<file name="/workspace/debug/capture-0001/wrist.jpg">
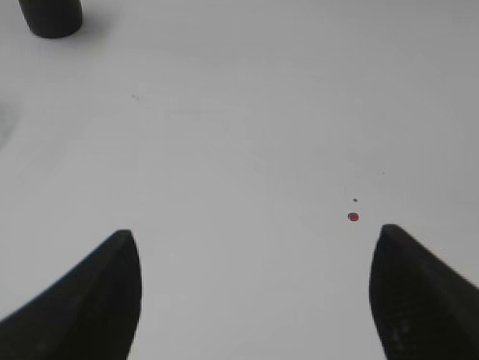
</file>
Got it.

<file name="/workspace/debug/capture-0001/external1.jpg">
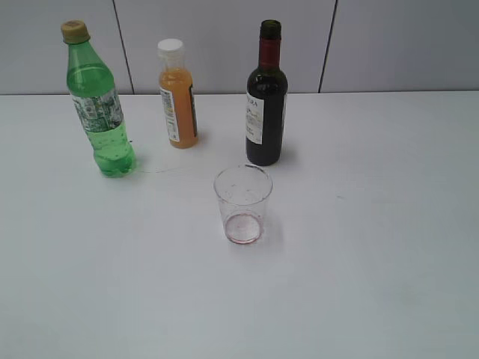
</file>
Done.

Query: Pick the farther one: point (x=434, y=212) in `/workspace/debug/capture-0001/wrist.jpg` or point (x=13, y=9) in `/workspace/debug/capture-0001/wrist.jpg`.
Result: Point (x=13, y=9) in `/workspace/debug/capture-0001/wrist.jpg`
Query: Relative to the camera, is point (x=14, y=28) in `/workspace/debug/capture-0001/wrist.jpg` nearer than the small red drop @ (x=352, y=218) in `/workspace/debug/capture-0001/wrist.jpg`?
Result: No
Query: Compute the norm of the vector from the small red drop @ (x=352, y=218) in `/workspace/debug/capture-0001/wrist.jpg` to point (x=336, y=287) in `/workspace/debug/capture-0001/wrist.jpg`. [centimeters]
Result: Approximately 7 cm
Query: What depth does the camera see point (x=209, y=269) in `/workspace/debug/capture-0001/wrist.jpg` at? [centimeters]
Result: Approximately 36 cm
